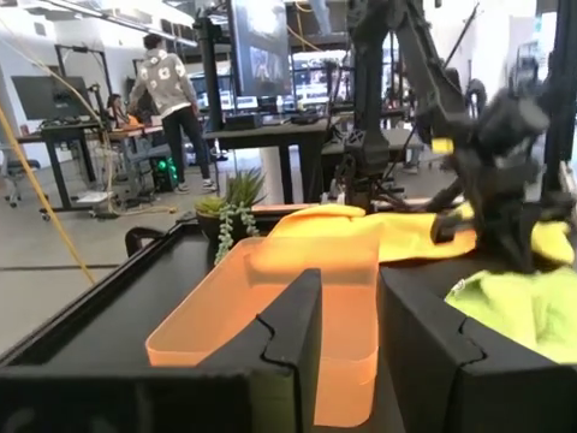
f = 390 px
> Is the gap between the fingertips and the green cloth at (545, 308) smaller than 8 in?
a. No
b. Yes
a
